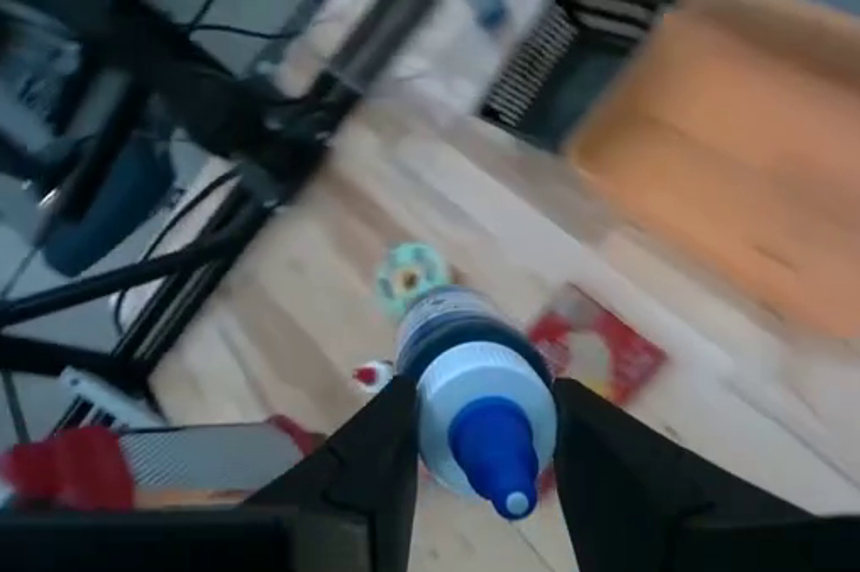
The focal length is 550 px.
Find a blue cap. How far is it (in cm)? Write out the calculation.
Location: (491, 445)
Edge pixels: (460, 467), (534, 450)
Size in pixels = sqrt((534 - 460)^2 + (467 - 450)^2) = 76 px
Physical size: about 1.2 cm
Depth = focal length * physical size / size in pixels = 550 * 1.2 / 76 = 8.7 cm
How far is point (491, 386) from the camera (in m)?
0.098
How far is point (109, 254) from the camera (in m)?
1.722
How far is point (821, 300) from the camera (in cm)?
40.1
